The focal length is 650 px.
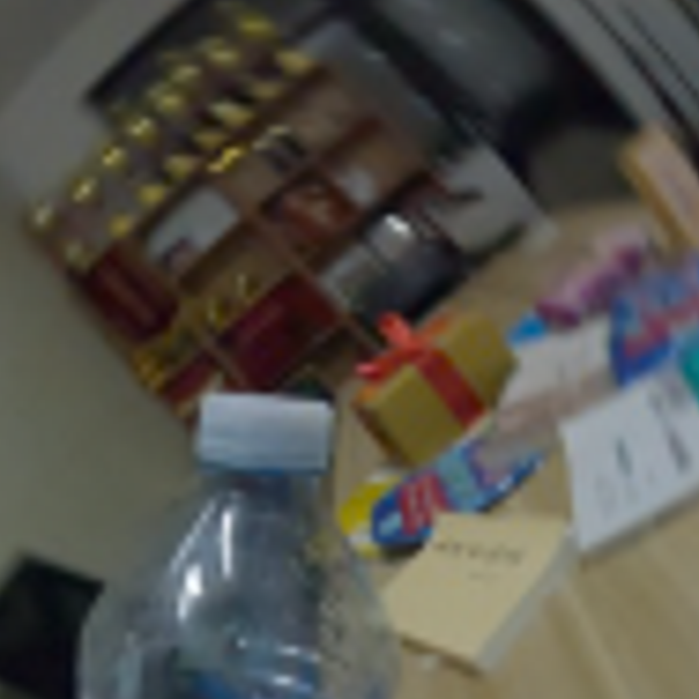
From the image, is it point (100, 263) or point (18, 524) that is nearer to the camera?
point (18, 524)

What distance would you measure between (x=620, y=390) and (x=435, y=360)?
0.272m

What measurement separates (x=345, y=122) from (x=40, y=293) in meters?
1.748

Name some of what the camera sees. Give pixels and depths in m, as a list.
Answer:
- wooden table (583, 687): 0.342 m

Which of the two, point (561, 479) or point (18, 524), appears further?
point (18, 524)

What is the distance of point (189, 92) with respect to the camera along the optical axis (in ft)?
10.351

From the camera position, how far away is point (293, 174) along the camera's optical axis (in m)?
3.191

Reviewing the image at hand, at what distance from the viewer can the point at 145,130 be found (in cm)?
318.5

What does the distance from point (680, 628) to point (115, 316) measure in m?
3.293

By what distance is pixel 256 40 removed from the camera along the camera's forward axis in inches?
122.62

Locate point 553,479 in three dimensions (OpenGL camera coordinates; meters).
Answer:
(0.201, -0.117, -0.601)

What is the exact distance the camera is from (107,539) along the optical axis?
2189mm

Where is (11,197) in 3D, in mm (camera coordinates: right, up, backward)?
(-1884, 962, -3333)

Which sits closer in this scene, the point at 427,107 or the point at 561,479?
the point at 561,479

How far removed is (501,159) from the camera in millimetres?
3375

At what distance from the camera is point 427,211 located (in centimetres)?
326.6

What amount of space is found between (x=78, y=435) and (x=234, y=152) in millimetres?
1629

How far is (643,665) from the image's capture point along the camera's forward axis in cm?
32.4
